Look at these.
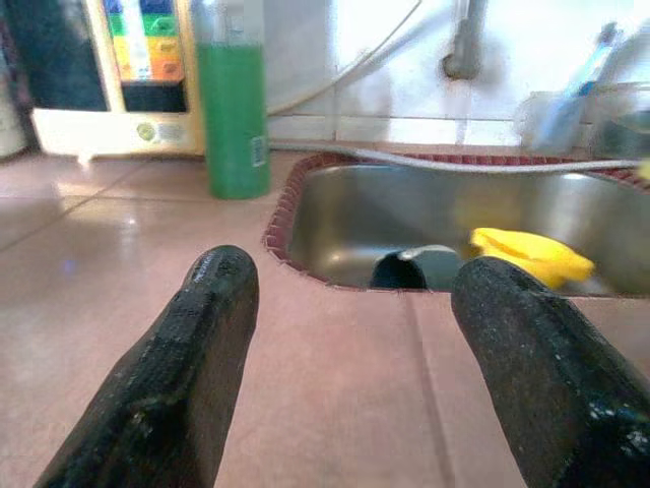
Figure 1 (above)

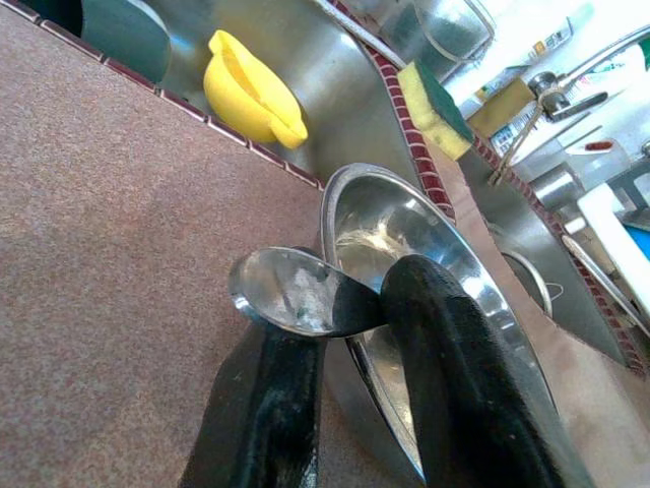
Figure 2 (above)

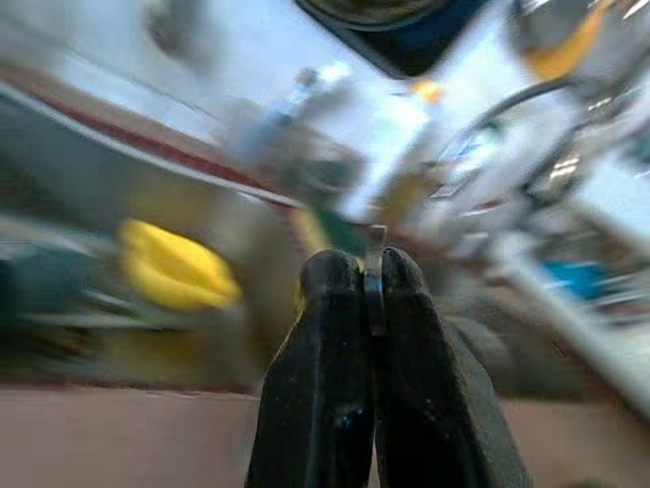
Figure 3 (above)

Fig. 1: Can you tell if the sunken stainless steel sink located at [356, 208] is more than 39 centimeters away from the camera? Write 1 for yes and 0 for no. 1
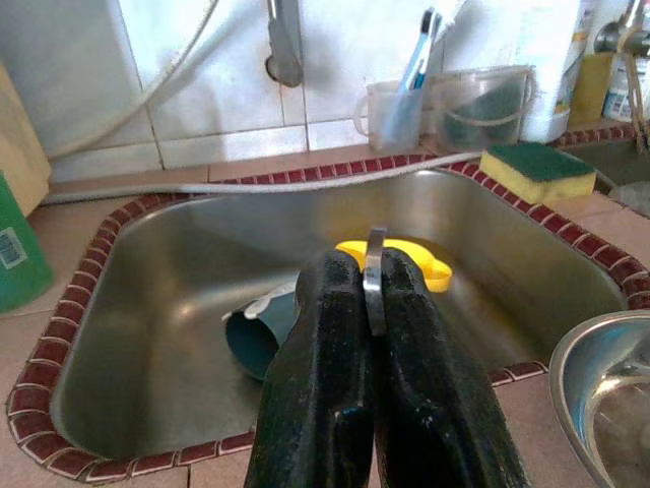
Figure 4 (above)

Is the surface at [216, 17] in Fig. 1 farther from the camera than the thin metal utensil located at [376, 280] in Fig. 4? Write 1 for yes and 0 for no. 1
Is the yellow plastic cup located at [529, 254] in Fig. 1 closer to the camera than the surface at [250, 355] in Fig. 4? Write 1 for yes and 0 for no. 0
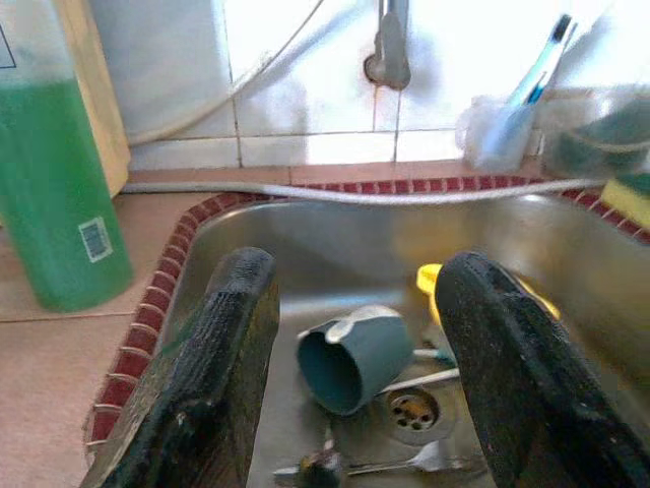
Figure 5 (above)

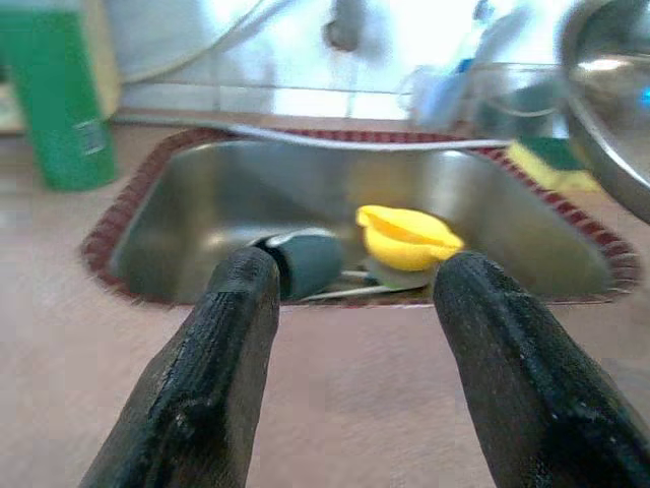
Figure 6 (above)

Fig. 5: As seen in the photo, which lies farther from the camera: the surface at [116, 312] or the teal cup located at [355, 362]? teal cup located at [355, 362]
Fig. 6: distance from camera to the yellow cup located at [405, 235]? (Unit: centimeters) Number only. 53.6
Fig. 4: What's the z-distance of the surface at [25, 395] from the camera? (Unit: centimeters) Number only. 23.2
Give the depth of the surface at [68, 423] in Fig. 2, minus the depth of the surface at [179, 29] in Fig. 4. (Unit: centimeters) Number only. -38.0
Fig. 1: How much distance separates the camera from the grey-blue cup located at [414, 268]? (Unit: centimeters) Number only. 46.4
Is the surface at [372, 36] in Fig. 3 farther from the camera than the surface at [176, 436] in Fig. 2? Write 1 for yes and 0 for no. 1
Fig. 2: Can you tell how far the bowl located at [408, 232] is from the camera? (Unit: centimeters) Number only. 20.4
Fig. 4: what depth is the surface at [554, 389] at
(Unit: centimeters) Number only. 18.3
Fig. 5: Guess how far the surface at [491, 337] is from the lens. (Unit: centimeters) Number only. 7.6
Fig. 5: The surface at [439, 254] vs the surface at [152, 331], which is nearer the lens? surface at [152, 331]
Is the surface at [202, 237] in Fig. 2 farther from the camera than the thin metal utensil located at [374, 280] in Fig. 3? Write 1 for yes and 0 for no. 1
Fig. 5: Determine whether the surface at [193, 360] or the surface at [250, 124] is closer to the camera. surface at [193, 360]
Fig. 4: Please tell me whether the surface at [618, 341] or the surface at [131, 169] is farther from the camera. surface at [131, 169]
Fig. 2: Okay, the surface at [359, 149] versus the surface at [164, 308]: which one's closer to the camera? surface at [164, 308]
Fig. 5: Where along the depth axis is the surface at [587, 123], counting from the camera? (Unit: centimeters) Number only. 42.0
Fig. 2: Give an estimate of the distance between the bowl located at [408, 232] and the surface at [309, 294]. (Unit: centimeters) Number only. 13.2
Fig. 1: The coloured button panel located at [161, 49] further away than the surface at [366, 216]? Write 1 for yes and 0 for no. 0
